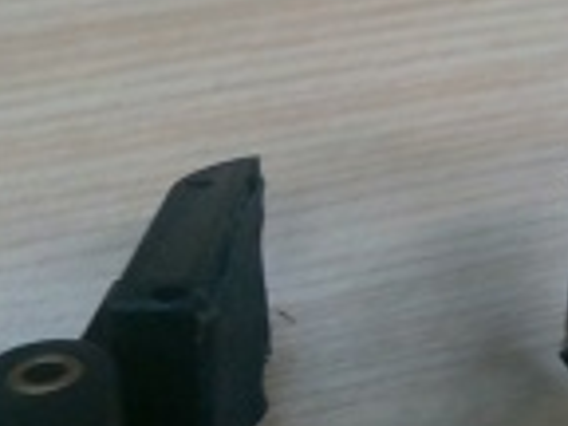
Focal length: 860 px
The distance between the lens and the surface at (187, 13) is 146 millimeters.
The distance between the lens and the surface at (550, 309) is 117 millimeters.
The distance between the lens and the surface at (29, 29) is 145 millimeters.
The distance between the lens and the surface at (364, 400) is 112 millimeters.
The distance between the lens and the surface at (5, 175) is 132 millimeters.
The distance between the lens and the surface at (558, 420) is 110 millimeters.
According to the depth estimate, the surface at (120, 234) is 126 millimeters from the camera.
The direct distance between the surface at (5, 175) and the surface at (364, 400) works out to 63 millimeters.
